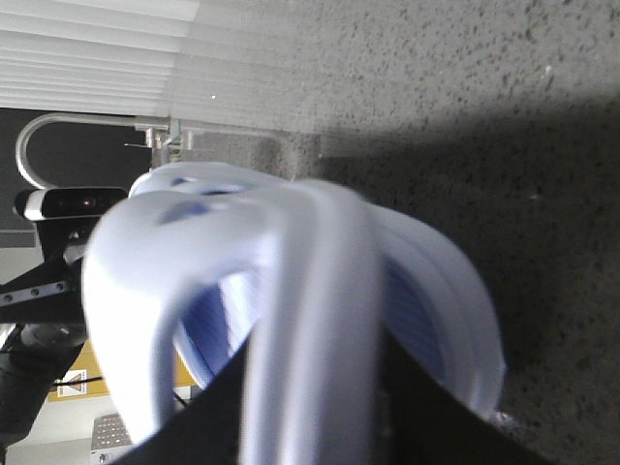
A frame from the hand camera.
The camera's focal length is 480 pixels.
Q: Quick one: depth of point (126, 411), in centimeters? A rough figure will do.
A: 12 cm
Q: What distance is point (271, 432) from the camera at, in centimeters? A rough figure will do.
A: 8 cm
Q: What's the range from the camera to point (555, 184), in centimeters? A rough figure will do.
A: 14 cm
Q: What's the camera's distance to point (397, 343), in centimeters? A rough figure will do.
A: 10 cm
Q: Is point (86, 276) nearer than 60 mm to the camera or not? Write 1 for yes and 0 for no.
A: 0
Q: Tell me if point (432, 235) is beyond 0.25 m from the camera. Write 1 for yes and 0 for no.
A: 0
